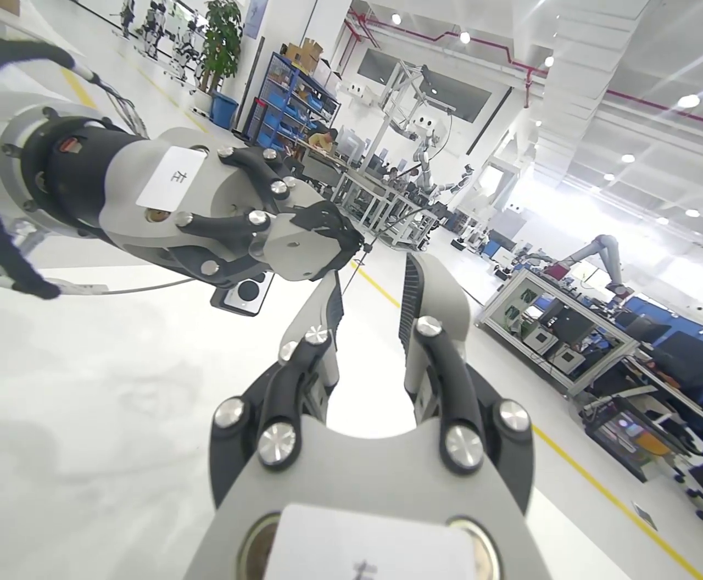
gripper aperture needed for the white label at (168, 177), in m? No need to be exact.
0.02
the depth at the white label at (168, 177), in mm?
125
